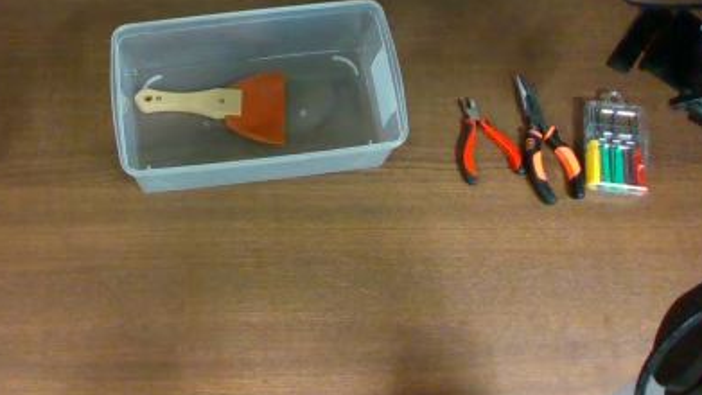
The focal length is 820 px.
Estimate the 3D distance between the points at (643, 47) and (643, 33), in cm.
1.3
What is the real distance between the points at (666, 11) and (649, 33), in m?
0.027
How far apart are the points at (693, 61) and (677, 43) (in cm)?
3.0
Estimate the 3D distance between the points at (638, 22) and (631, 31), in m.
0.011
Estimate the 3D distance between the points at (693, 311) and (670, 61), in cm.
29.9
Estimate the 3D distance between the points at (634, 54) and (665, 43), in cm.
3.0
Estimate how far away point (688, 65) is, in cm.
70.7
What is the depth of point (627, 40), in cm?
74.4
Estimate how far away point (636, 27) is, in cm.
74.5
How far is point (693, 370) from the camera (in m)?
0.476
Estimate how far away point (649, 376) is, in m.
0.566
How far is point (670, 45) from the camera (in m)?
0.723
